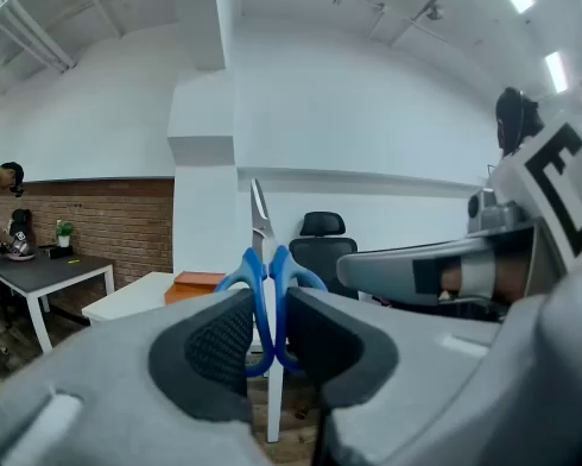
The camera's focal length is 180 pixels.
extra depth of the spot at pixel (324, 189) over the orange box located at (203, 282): 53 cm
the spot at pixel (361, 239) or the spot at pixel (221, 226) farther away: the spot at pixel (361, 239)
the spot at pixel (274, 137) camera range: 108 cm
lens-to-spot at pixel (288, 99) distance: 107 cm
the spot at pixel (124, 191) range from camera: 104 cm
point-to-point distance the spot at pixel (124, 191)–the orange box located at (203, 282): 106 cm
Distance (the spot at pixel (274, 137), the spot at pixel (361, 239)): 103 cm
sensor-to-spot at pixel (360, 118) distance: 119 cm
